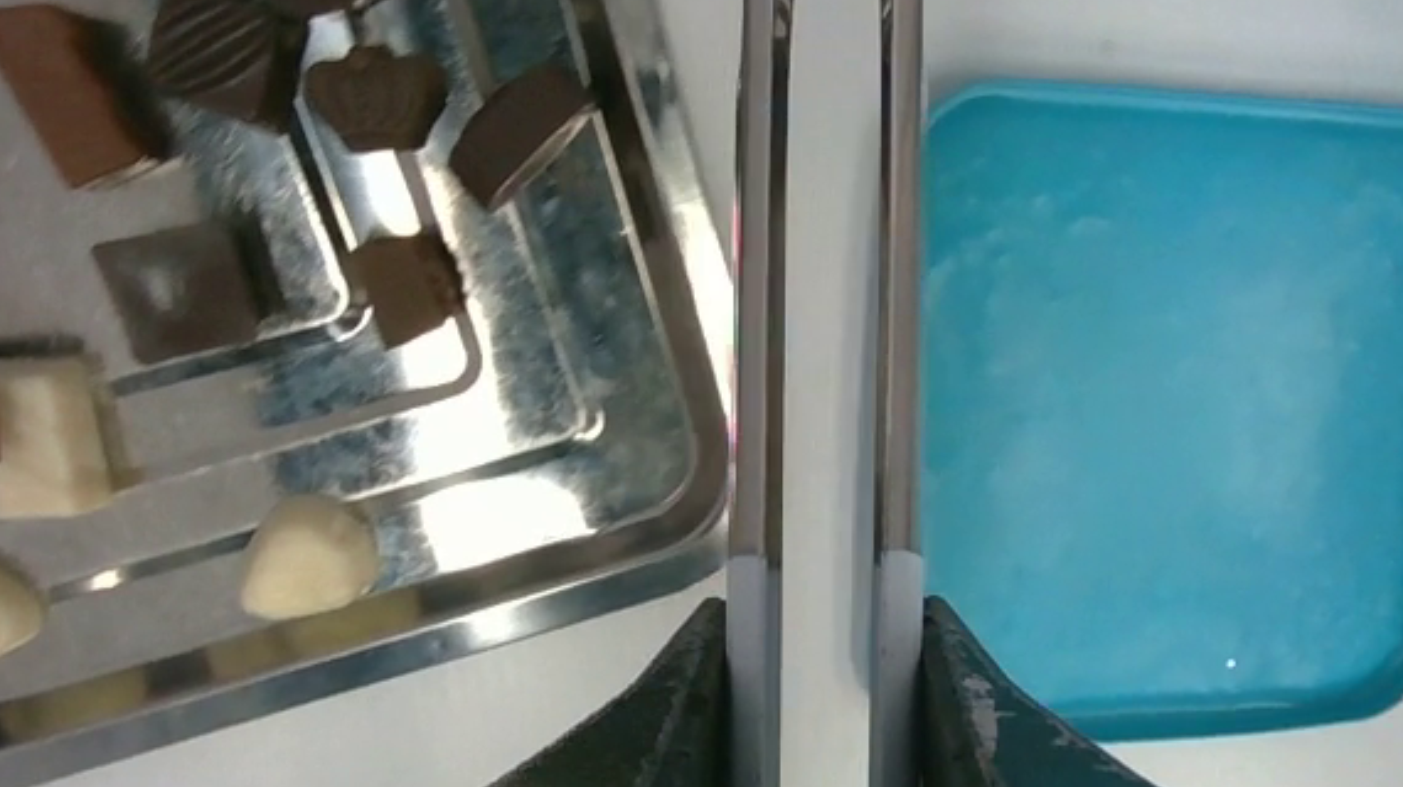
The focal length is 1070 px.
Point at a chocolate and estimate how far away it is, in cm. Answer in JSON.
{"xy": [375, 92], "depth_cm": 22.9}
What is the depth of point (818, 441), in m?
0.290
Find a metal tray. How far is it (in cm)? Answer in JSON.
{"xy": [520, 441], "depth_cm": 27.3}
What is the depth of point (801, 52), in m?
0.259
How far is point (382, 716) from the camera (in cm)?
28.9
